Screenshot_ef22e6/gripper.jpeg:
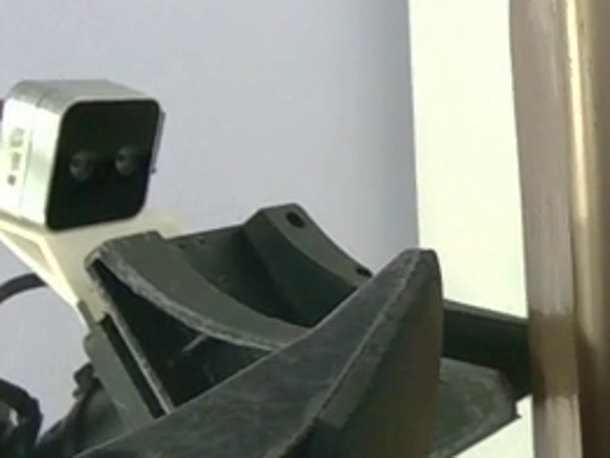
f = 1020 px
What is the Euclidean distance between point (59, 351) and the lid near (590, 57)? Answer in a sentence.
The real-world distance between point (59, 351) and the lid near (590, 57) is approximately 0.658 m.
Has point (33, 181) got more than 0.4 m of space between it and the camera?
No
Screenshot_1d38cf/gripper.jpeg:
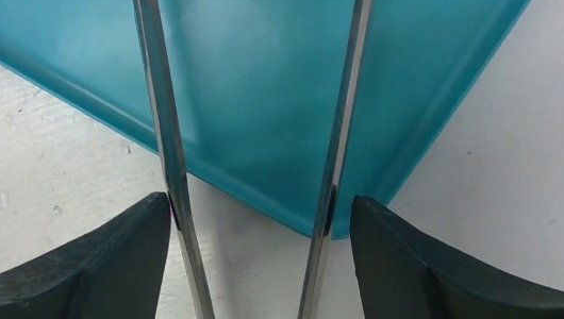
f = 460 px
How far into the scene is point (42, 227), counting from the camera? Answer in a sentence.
Seen from the camera, point (42, 227) lies at a depth of 0.179 m.
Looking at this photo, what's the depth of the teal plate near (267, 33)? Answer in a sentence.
The camera is separated from the teal plate near (267, 33) by 0.163 m.
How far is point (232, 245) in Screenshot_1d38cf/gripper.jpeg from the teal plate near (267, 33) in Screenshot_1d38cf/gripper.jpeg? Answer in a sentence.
The real-world distance between point (232, 245) in Screenshot_1d38cf/gripper.jpeg and the teal plate near (267, 33) in Screenshot_1d38cf/gripper.jpeg is approximately 0.081 m.
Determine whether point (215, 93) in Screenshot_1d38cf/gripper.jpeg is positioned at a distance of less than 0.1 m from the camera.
No
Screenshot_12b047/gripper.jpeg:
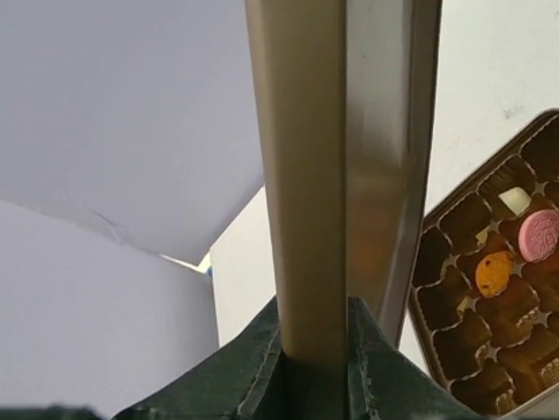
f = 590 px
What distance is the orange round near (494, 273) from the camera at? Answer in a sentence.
The orange round near (494, 273) has a depth from the camera of 0.418 m.
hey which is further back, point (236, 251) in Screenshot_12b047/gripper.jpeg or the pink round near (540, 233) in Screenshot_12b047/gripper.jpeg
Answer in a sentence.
Of the two, point (236, 251) in Screenshot_12b047/gripper.jpeg and the pink round near (540, 233) in Screenshot_12b047/gripper.jpeg, the farther is point (236, 251) in Screenshot_12b047/gripper.jpeg.
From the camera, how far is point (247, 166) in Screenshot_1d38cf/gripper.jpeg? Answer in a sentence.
Point (247, 166) in Screenshot_1d38cf/gripper.jpeg is at a depth of 0.173 m.
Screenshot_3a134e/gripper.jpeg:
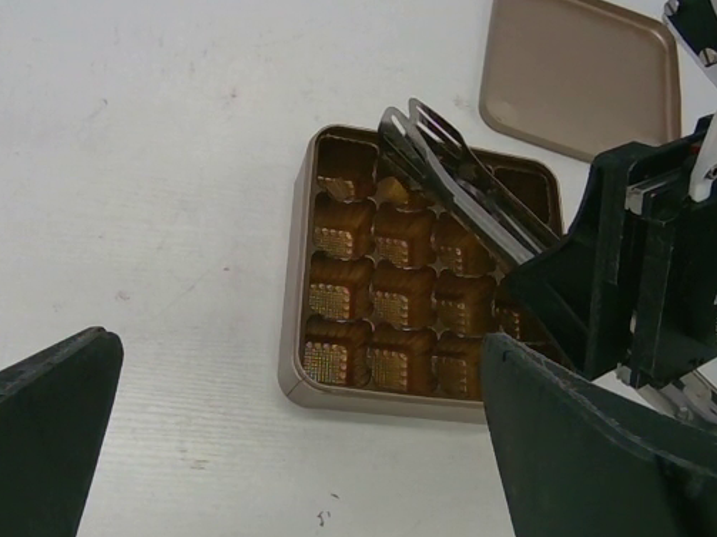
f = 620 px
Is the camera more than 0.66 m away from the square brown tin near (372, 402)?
No
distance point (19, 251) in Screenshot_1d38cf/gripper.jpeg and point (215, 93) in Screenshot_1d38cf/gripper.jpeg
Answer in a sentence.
Going straight from point (19, 251) in Screenshot_1d38cf/gripper.jpeg to point (215, 93) in Screenshot_1d38cf/gripper.jpeg covers 0.102 m.
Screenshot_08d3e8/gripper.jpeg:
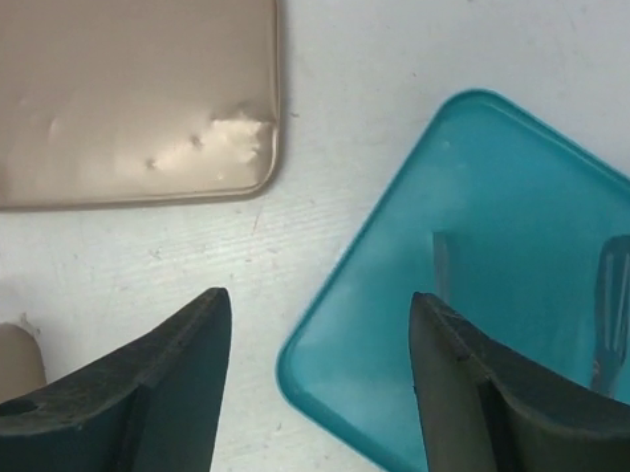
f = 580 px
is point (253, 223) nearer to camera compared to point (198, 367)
No
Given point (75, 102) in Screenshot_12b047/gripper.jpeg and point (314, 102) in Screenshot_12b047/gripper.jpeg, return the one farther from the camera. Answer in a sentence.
When point (75, 102) in Screenshot_12b047/gripper.jpeg and point (314, 102) in Screenshot_12b047/gripper.jpeg are compared by camera distance, the farther is point (75, 102) in Screenshot_12b047/gripper.jpeg.
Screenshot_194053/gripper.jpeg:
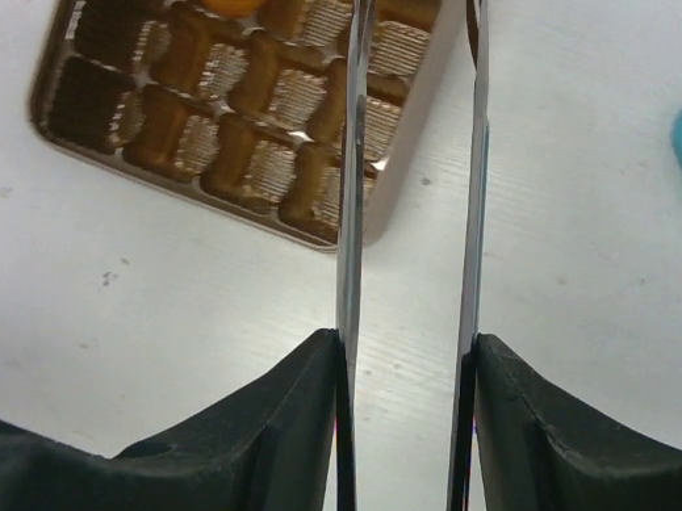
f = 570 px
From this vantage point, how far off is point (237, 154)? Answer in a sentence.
The range from the camera to point (237, 154) is 0.330 m.
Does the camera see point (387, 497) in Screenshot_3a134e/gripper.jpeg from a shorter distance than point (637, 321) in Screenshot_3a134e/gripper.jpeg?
No
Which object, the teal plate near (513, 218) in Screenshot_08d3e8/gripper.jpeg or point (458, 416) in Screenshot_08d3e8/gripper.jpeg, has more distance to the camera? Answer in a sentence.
Comparing how far the teal plate near (513, 218) in Screenshot_08d3e8/gripper.jpeg and point (458, 416) in Screenshot_08d3e8/gripper.jpeg are from the camera, the farther is the teal plate near (513, 218) in Screenshot_08d3e8/gripper.jpeg.
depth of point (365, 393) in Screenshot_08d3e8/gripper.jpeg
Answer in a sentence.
By my estimate, point (365, 393) in Screenshot_08d3e8/gripper.jpeg is 0.292 m from the camera.
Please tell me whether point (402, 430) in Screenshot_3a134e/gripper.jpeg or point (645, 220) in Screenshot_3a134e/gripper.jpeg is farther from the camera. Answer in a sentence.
Of point (402, 430) in Screenshot_3a134e/gripper.jpeg and point (645, 220) in Screenshot_3a134e/gripper.jpeg, the more distant from the viewpoint is point (402, 430) in Screenshot_3a134e/gripper.jpeg.
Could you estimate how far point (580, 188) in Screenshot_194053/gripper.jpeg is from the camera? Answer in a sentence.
The range from the camera to point (580, 188) in Screenshot_194053/gripper.jpeg is 0.301 m.
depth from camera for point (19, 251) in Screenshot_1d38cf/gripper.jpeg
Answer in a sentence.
Point (19, 251) in Screenshot_1d38cf/gripper.jpeg has a depth from the camera of 0.180 m.
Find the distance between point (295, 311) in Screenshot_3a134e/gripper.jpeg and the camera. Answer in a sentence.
The distance from the camera to point (295, 311) in Screenshot_3a134e/gripper.jpeg is 0.376 m.
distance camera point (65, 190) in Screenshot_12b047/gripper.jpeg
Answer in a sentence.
The distance between the lens and point (65, 190) in Screenshot_12b047/gripper.jpeg is 0.835 m.
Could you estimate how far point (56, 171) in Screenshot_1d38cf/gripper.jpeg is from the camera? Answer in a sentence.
Point (56, 171) in Screenshot_1d38cf/gripper.jpeg lies at roughly 0.174 m from the camera.
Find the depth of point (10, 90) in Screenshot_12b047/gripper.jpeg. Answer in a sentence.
The estimated depth of point (10, 90) in Screenshot_12b047/gripper.jpeg from the camera is 0.728 m.
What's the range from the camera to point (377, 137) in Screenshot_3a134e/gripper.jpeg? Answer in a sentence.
Point (377, 137) in Screenshot_3a134e/gripper.jpeg sits 0.423 m from the camera.
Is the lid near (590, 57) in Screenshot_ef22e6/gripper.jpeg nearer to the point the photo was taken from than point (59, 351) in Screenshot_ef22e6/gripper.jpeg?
Yes
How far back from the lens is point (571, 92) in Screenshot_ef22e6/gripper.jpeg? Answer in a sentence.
The camera depth at point (571, 92) in Screenshot_ef22e6/gripper.jpeg is 0.110 m.
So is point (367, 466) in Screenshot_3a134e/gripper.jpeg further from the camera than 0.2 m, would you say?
Yes
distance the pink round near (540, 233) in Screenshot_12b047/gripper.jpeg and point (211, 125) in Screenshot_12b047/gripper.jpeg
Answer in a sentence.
The estimated distance from point (211, 125) in Screenshot_12b047/gripper.jpeg to the pink round near (540, 233) in Screenshot_12b047/gripper.jpeg is 0.507 m.
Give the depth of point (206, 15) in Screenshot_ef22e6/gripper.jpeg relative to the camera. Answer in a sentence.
Seen from the camera, point (206, 15) in Screenshot_ef22e6/gripper.jpeg lies at a depth of 0.726 m.
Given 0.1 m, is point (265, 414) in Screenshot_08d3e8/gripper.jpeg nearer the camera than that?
No
